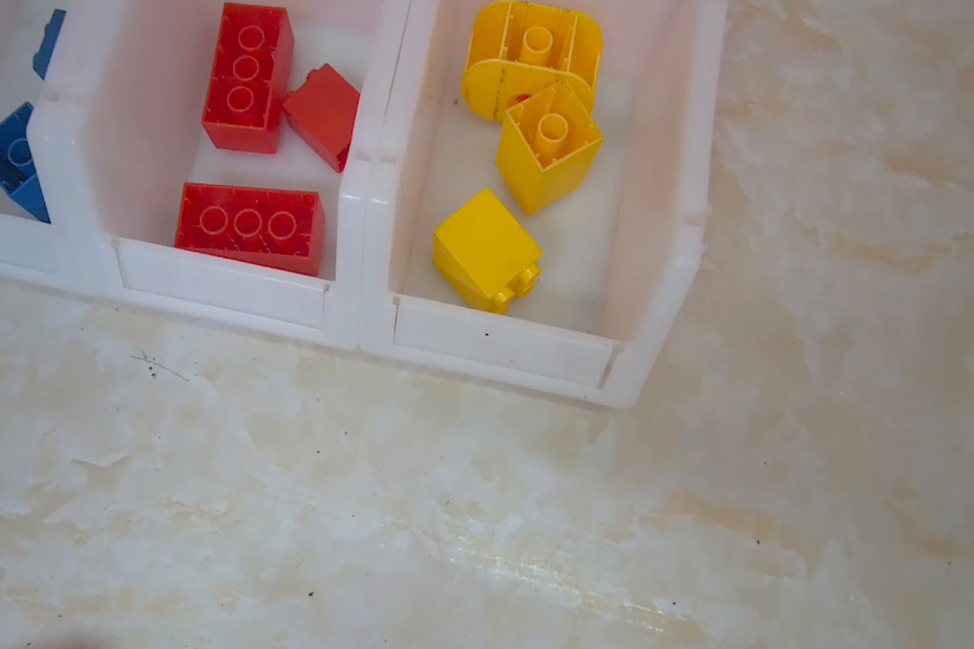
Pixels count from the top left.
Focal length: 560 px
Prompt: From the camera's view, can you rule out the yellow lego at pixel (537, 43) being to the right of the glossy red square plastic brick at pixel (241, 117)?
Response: No

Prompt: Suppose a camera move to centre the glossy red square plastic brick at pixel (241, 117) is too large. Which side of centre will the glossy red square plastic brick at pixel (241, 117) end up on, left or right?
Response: Right

